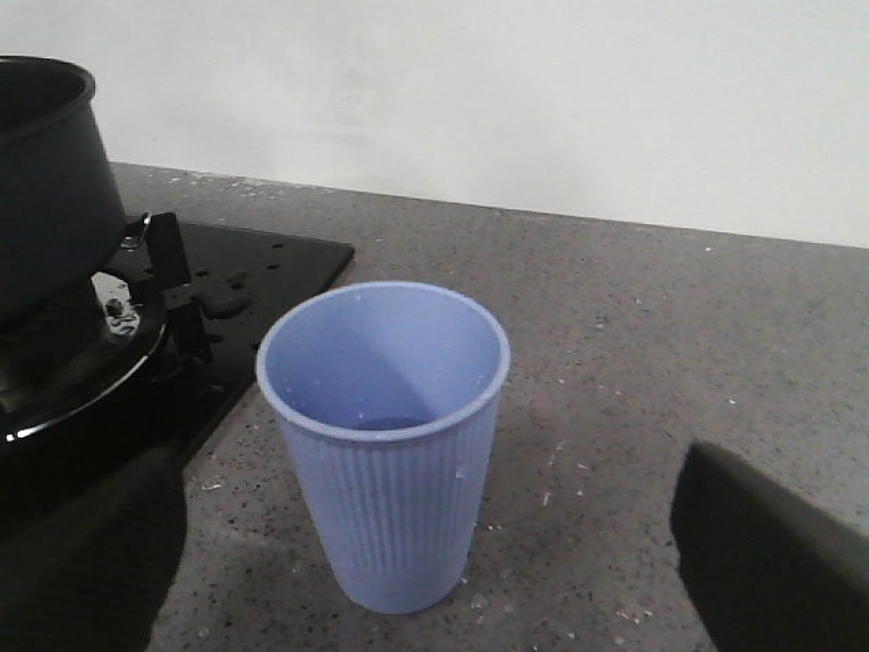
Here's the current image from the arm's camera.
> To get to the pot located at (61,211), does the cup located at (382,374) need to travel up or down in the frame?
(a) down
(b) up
b
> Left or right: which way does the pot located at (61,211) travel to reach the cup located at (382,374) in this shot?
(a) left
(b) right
b
